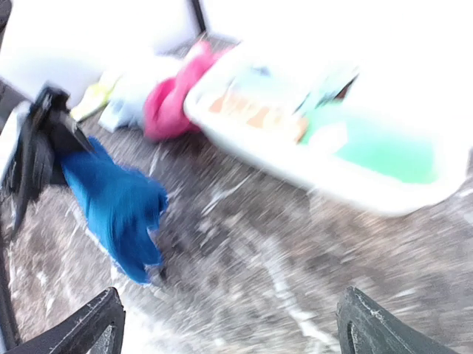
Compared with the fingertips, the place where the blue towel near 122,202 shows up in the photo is higher.
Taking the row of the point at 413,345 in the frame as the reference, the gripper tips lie above it.
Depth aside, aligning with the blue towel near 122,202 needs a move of 7 cm left and 0 cm up.
